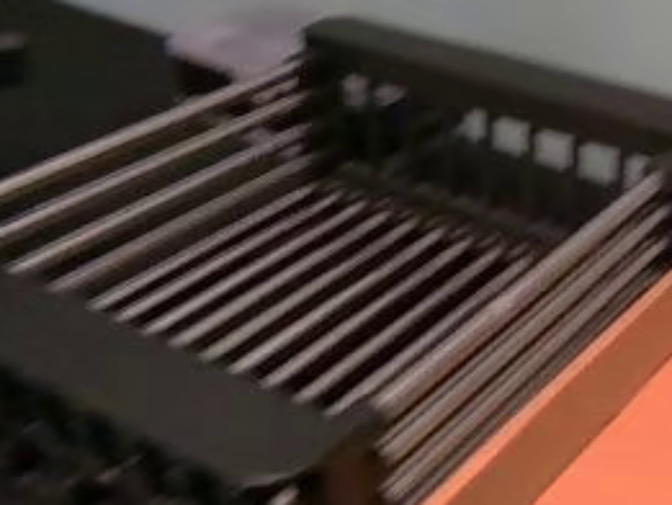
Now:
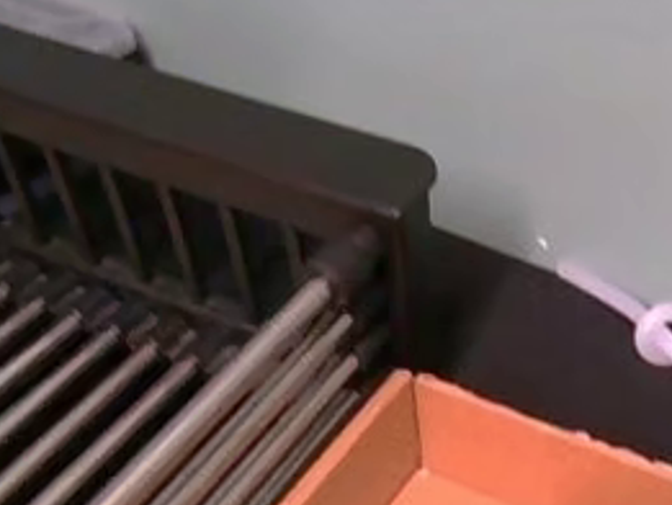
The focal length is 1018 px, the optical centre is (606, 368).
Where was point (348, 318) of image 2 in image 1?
[662, 211]
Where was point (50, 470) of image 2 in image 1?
[433, 317]
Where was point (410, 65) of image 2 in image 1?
out of view
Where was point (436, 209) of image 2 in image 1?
out of view
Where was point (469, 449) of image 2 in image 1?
out of view
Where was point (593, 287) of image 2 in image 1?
out of view
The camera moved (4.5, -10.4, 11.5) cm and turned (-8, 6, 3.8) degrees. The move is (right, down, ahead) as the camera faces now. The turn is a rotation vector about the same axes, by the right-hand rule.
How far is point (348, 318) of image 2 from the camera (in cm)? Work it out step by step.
Same point in image 1: (662, 211)
Lens distortion: small
With the camera's turn undone = (662, 211) rotated by (8, -6, -3.8) degrees = (540, 61)
Shift in y = 61 − 318 = -257 px
Pixels from centre = 61 − 368 = -307 px
Depth = (focal length × move down − pixels from centre × move ahead) ÷ shift = (1018 × (-10.4) − (-307) × 11.5) ÷ (-257) = (-10587.2 − (-3530.5)) ÷ (-257) = -7056.7 ÷ (-257) = 27.5 cm
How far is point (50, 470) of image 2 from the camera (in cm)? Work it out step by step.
Same point in image 1: (433, 317)
Lens distortion: small
With the camera's turn undone = (433, 317) rotated by (8, -6, -3.8) degrees = (309, 185)
Shift in y = 185 − 470 = -285 px
Pixels from centre = 185 − 368 = -183 px
Depth = (focal length × move down − pixels from centre × move ahead) ÷ shift = (1018 × (-10.4) − (-183) × 11.5) ÷ (-285) = (-10587.2 − (-2104.5)) ÷ (-285) = -8482.7 ÷ (-285) = 29.8 cm
